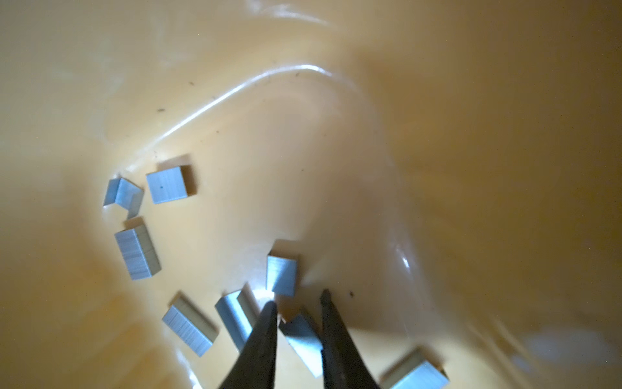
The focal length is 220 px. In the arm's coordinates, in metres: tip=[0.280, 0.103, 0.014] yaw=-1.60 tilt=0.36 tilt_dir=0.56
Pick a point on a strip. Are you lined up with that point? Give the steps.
Strip: pixel (300, 336)
Spot straight below the gripper: (297, 314)
Error right in the image ≈ 0.002 m
Error up in the image ≈ -0.007 m
Image right, in the arm's axes = (cos(yaw), sin(yaw)) = (cos(-1.60), sin(-1.60)) = (-0.029, -1.000)
Image up, in the arm's axes = (-sin(yaw), cos(yaw)) = (1.000, -0.029)
Move = error right × image right + error up × image up = 0.002 × (-0.029, -1.000) + (-0.007) × (1.000, -0.029) = (-0.007, -0.002) m
Target = tip + move = (0.280, 0.103) + (-0.007, -0.002) = (0.273, 0.101) m
Length of the move = √((-0.007)² + (-0.002)²) = 0.007 m
Lined up (within 0.02 m)? 0.007 < 0.02, so yes
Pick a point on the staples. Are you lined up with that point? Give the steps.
Staples: pixel (138, 252)
Spot straight below the gripper: (297, 314)
Error right in the image ≈ -0.076 m
Error up in the image ≈ 0.021 m
Image right, in the arm's axes = (cos(yaw), sin(yaw)) = (cos(-1.60), sin(-1.60)) = (-0.029, -1.000)
Image up, in the arm's axes = (-sin(yaw), cos(yaw)) = (1.000, -0.029)
Move = error right × image right + error up × image up = -0.076 × (-0.029, -1.000) + 0.021 × (1.000, -0.029) = (0.023, 0.075) m
Target = tip + move = (0.280, 0.103) + (0.023, 0.075) = (0.303, 0.178) m
Length of the move = √(0.023² + 0.075²) = 0.078 m
Lined up (within 0.02 m)? 0.078 ≥ 0.02, so no
